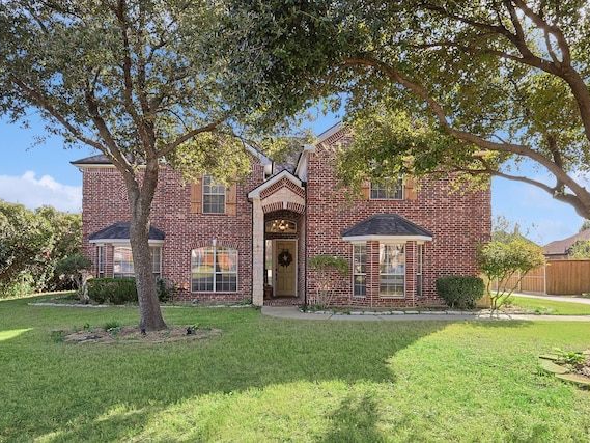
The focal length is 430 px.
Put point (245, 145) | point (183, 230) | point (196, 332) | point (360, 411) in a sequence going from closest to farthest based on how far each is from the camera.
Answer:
point (360, 411), point (196, 332), point (245, 145), point (183, 230)

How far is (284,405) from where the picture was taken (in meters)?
4.98

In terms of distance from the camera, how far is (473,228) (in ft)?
49.4

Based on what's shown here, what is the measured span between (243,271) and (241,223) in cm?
187

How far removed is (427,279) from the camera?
15.0m

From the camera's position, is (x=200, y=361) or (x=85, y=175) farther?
(x=85, y=175)

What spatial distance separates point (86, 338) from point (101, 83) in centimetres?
561

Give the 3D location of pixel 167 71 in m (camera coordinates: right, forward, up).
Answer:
(-2.84, 9.57, 3.35)

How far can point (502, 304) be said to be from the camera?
14627 millimetres

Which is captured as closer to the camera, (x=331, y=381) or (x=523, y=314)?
(x=331, y=381)

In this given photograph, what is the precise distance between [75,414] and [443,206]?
13.2 metres

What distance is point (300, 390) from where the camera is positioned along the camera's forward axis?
18.2 feet

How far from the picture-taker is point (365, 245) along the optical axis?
14878 mm

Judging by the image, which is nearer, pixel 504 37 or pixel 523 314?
pixel 504 37

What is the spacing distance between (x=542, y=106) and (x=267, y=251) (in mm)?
12752

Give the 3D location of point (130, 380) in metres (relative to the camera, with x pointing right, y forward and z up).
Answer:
(-2.32, 6.05, -2.23)

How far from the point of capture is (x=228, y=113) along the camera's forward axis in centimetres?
625

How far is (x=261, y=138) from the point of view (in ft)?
34.8

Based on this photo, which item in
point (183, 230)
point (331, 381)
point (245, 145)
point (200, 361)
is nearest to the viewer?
point (331, 381)

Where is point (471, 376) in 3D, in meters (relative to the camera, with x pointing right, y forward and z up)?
(2.56, 6.19, -2.24)

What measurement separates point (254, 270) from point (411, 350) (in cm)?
838

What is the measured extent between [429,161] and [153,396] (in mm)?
5053

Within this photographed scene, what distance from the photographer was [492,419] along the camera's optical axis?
4.61 meters
